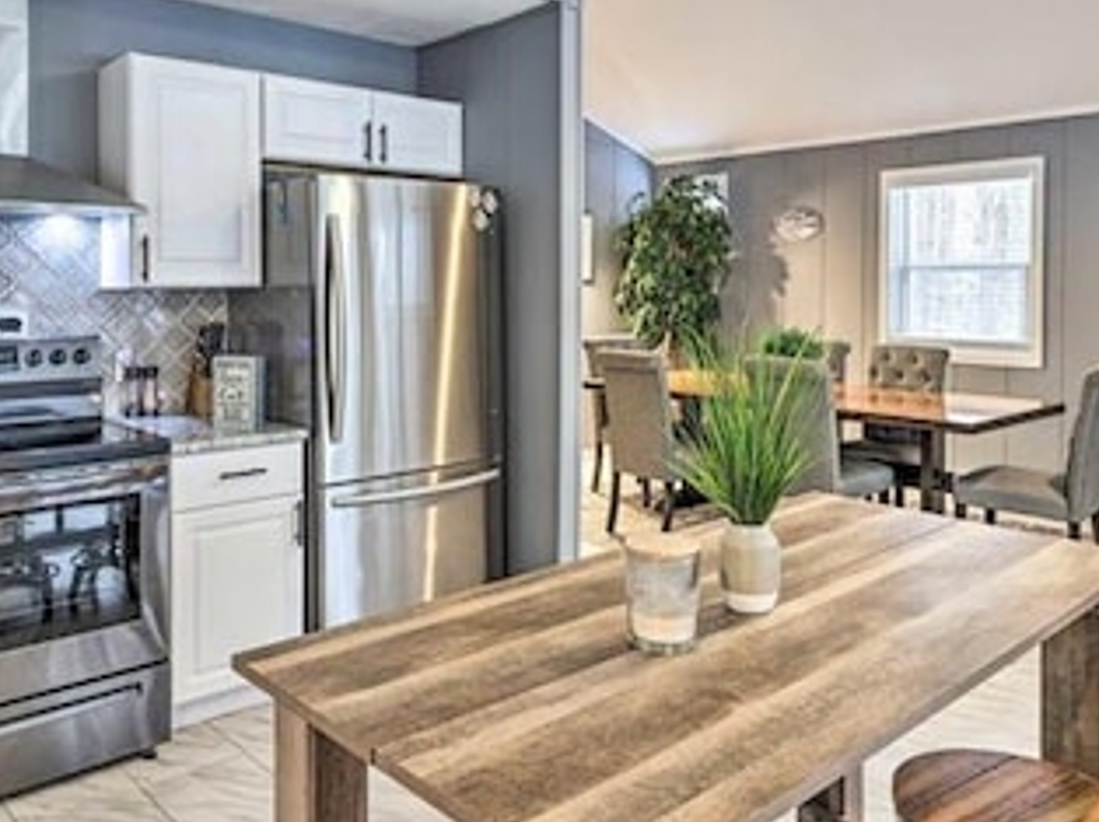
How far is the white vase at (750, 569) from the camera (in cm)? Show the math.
Endpoints: (750, 525), (750, 615)
Actual size ~ 14.6 cm
Apparent size = 615 - 525 = 90 px
Focal length ~ 980 px
Distance = focal length * actual size / apparent size = 980 * 14.6 / 90 = 159.0 cm
